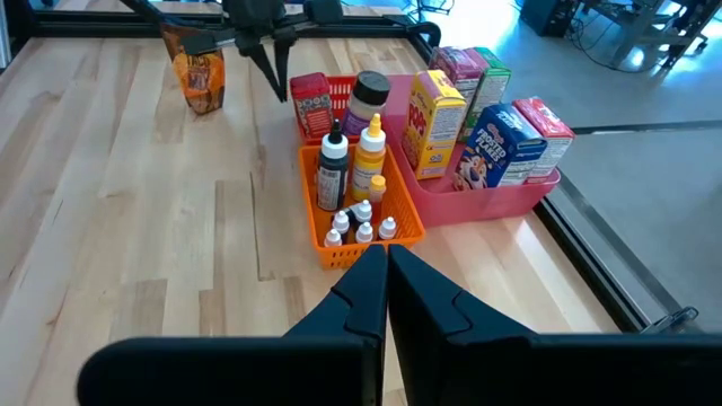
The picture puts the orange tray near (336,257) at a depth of 371 mm.
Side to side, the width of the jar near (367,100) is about 43 mm.
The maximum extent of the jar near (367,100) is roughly 81 mm.
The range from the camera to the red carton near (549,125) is 402 mm.
